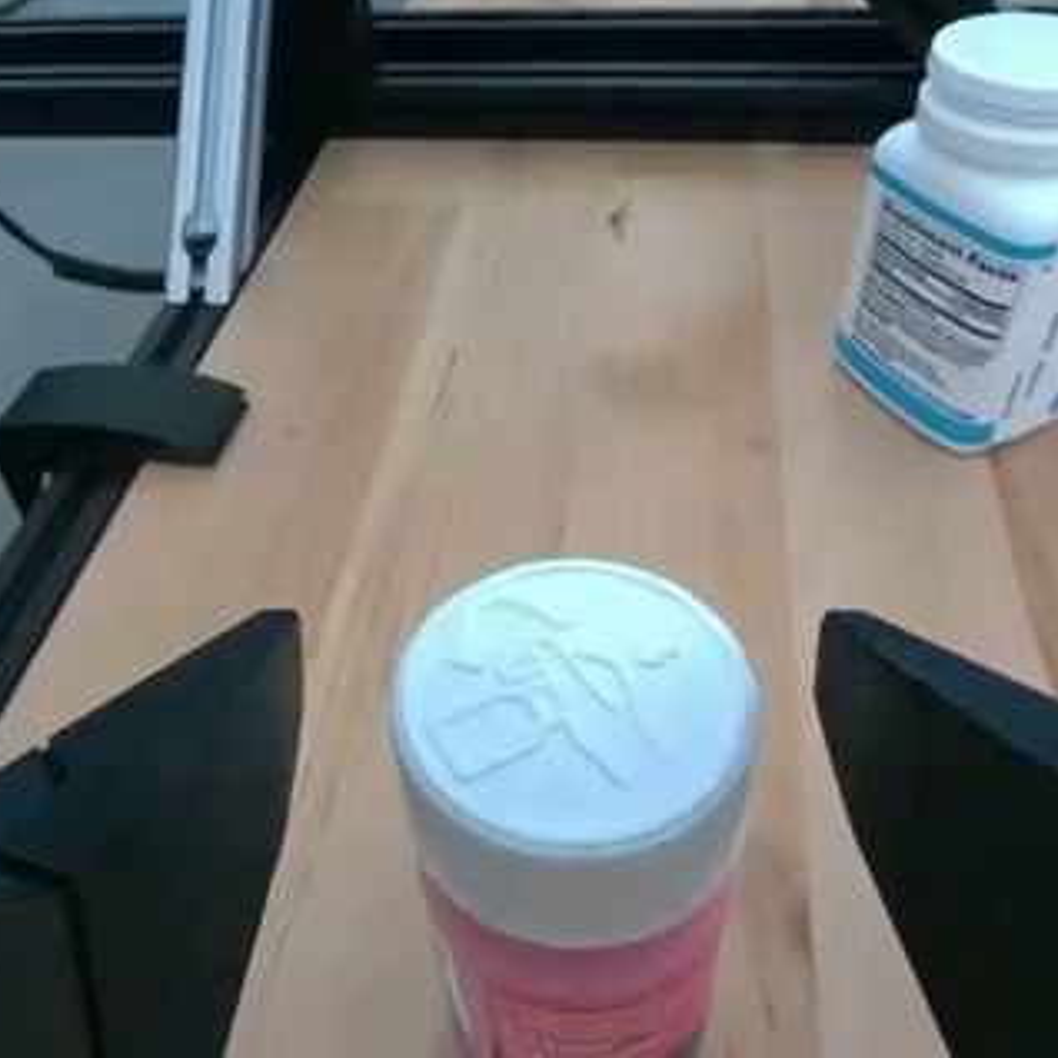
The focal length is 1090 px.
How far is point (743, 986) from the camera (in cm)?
16.0
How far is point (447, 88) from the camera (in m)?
0.371
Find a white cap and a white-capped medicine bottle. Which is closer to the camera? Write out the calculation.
White cap: at (580, 690), depth ~ 11.0 cm
White-capped medicine bottle: at (1006, 187), depth ~ 20.9 cm
Depths: 11.0 < 20.9
Answer: white cap
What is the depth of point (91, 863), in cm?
6.1
